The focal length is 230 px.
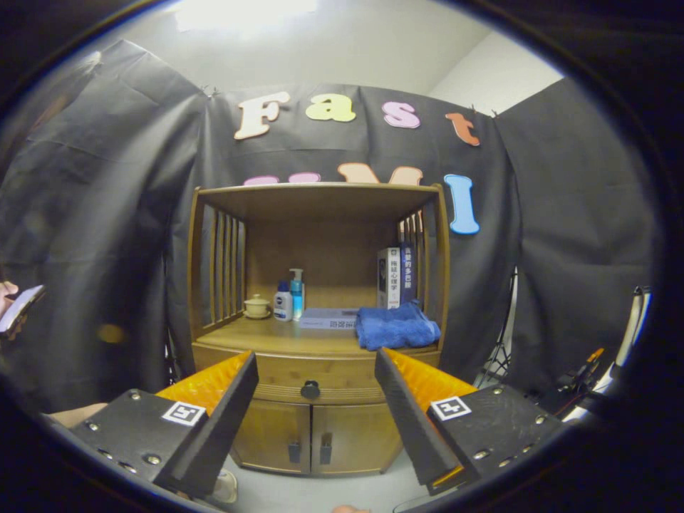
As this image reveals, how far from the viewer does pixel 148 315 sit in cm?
60.9

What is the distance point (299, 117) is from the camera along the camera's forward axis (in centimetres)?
98.6

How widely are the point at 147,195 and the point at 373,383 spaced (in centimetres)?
94.3

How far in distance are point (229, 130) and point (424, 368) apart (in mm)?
1301

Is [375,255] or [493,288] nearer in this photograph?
[375,255]

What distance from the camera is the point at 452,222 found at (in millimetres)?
945

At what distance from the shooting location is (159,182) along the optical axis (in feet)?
2.049

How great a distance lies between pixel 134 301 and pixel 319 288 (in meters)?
0.684

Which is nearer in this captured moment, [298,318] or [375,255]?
[298,318]

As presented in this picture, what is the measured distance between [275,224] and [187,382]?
77.4 centimetres

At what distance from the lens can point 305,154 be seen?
3.141 ft

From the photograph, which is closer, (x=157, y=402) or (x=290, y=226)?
(x=157, y=402)

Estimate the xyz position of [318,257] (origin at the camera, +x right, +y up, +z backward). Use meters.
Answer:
(-0.082, -0.004, -0.806)

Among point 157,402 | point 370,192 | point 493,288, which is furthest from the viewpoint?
point 493,288

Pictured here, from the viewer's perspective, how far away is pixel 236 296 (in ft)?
2.254

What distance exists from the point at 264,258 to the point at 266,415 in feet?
1.926

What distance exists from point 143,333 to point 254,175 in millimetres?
881

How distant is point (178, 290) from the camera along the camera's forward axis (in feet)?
2.360

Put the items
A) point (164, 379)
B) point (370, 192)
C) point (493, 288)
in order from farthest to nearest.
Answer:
point (493, 288) > point (164, 379) > point (370, 192)

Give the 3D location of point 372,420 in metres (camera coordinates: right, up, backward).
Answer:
(0.079, -0.408, -0.385)

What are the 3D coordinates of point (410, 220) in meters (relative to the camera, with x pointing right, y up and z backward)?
(0.211, 0.127, -0.691)

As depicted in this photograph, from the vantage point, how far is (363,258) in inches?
32.08

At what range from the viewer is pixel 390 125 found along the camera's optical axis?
1.015 m
